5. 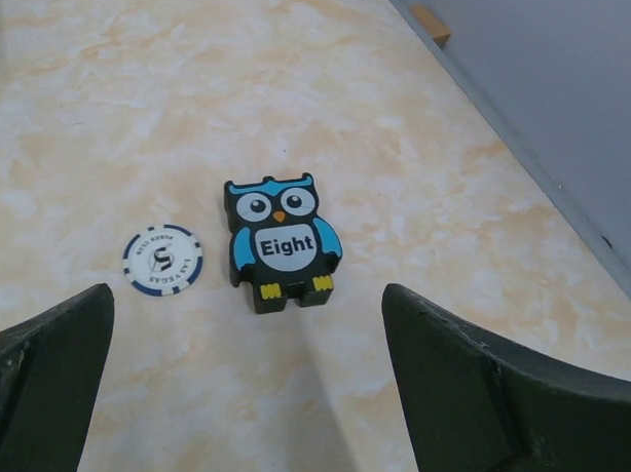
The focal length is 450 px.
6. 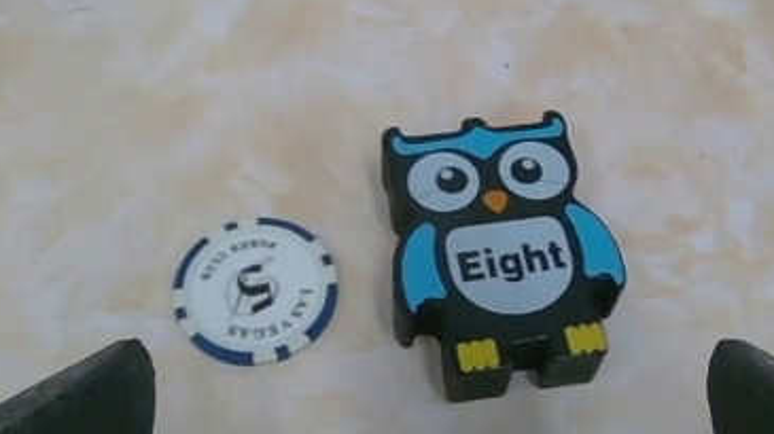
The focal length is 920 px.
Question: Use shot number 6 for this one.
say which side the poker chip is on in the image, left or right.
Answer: left

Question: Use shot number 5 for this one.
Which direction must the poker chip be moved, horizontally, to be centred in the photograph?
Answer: right

